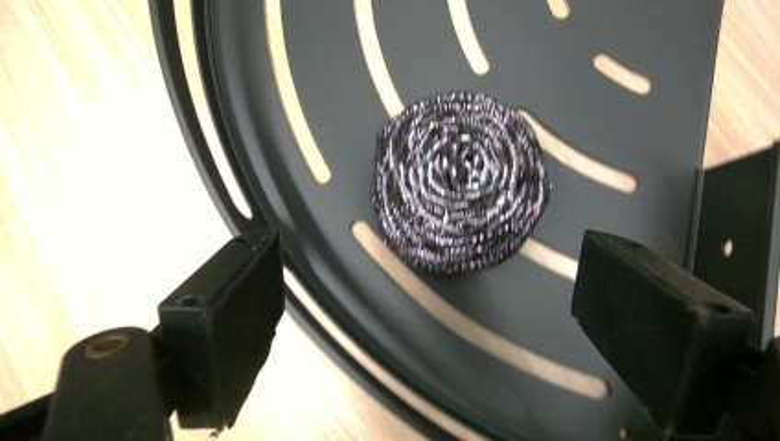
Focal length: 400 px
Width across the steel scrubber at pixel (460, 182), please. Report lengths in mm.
57 millimeters
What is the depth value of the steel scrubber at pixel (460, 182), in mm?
127 millimeters
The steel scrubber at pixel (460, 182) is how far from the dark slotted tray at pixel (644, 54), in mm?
108 millimeters
